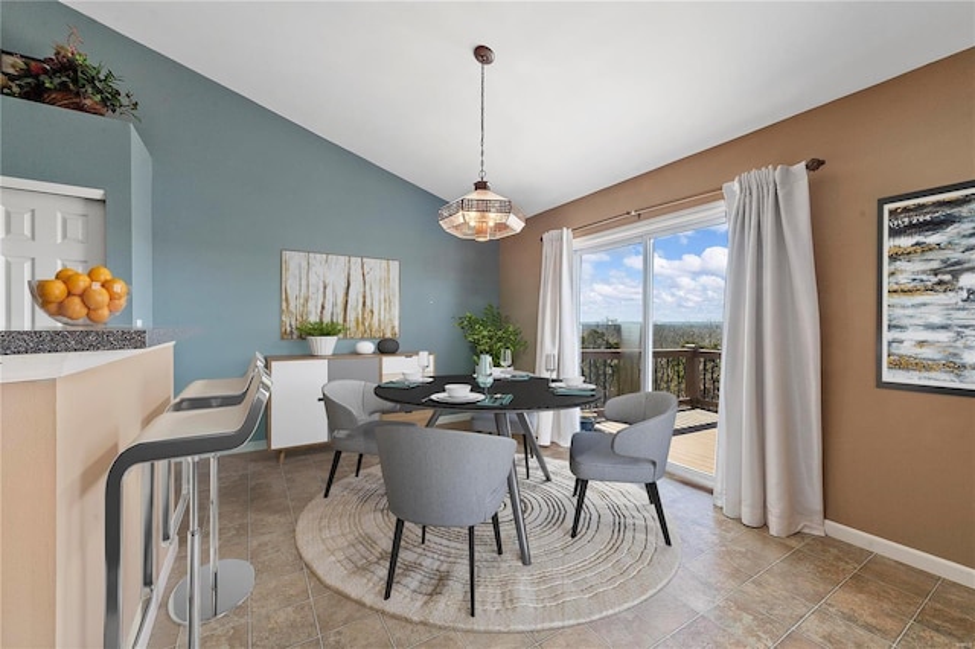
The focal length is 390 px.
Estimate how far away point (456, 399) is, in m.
2.025
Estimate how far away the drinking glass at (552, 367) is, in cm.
261.9
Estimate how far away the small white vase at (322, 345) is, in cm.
375.4
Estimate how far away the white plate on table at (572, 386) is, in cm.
239.3
